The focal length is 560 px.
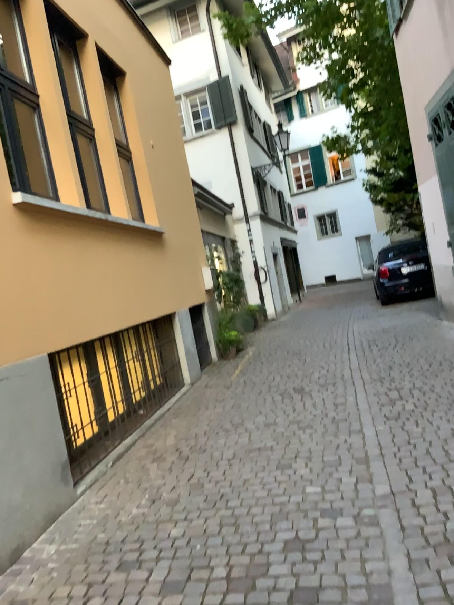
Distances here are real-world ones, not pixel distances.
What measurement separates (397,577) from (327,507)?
2.31ft

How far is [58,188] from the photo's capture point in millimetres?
4475

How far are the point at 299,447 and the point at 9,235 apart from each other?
239 centimetres

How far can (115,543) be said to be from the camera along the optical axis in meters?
2.91

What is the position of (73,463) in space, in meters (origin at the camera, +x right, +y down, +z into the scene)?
(-1.06, 1.11, 3.85)

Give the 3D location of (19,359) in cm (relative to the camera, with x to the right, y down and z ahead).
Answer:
(-125, 35, 334)

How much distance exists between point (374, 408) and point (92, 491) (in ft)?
7.40

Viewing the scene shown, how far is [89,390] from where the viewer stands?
14.8ft

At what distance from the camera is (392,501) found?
2856 millimetres

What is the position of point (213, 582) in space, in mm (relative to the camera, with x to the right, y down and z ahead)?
(-58, 1202, 2392)

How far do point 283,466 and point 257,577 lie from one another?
1.25 meters

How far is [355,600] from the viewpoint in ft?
6.99

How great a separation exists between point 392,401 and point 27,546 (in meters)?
2.94

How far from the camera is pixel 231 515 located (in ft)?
9.86

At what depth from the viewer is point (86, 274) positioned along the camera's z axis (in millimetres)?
4542

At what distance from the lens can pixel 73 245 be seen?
4427 millimetres

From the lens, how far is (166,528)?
9.77 ft

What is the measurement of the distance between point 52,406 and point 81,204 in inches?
72.8
